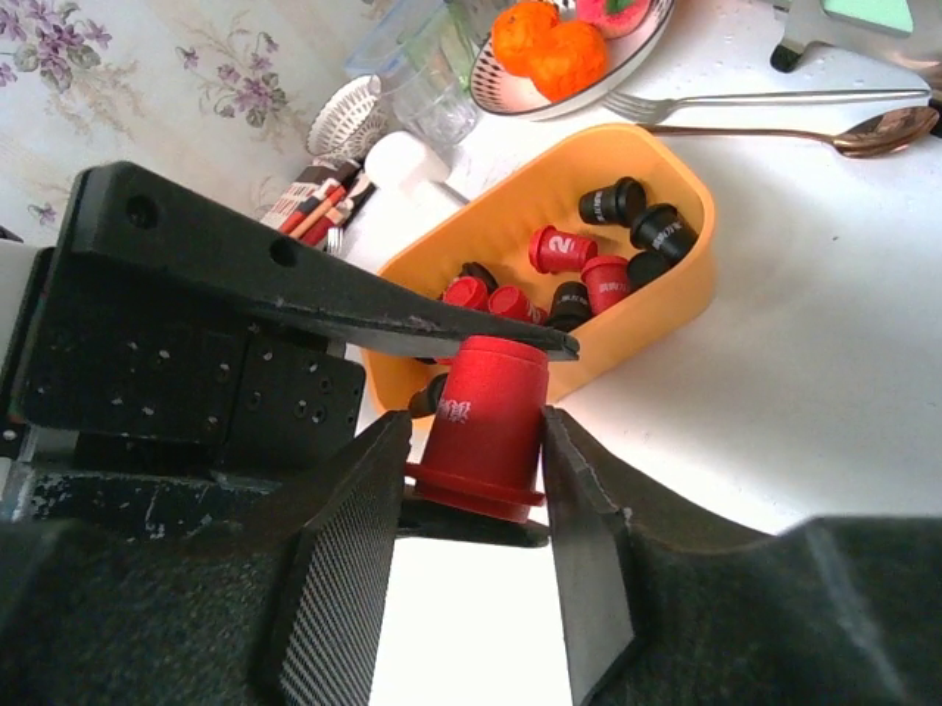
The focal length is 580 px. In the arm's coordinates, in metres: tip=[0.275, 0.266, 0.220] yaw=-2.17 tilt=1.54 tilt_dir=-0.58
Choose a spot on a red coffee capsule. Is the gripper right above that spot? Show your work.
Red coffee capsule: pixel (476, 466)
Spot straight below the gripper: (453, 426)
Offset right in the picture ~ 0.008 m
Offset up in the picture ~ -0.013 m
Picture right, in the arm's axes = (cos(yaw), sin(yaw)) = (cos(-2.17), sin(-2.17)) = (-0.564, -0.826)
Picture up, in the arm's axes = (-sin(yaw), cos(yaw)) = (0.826, -0.564)
Move = offset right * picture right + offset up * picture up = 0.008 * (-0.564, -0.826) + (-0.013) * (0.826, -0.564) = (-0.015, 0.001) m
New position = tip + move = (0.275, 0.266) + (-0.015, 0.001) = (0.260, 0.267) m
Length of the move = sqrt((-0.015)**2 + 0.001**2) = 0.015 m
Lined up (within 0.02 m)? 0.015 < 0.02, so yes
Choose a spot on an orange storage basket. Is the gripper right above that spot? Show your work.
Orange storage basket: pixel (489, 234)
Spot straight below the gripper: (453, 426)
Offset right in the picture ~ -0.070 m, after correcting for the viewing angle (in raw pixels, the point is right of the landing spot)
Offset up in the picture ~ 0.272 m
Picture right, in the arm's axes = (cos(yaw), sin(yaw)) = (cos(-2.17), sin(-2.17)) = (-0.564, -0.826)
Picture up, in the arm's axes = (-sin(yaw), cos(yaw)) = (0.826, -0.564)
Move = offset right * picture right + offset up * picture up = -0.070 * (-0.564, -0.826) + 0.272 * (0.826, -0.564) = (0.264, -0.096) m
New position = tip + move = (0.275, 0.266) + (0.264, -0.096) = (0.539, 0.170) m
Length of the move = sqrt(0.264**2 + (-0.096)**2) = 0.281 m
Lined up (within 0.02 m)? 0.281 >= 0.02, so no
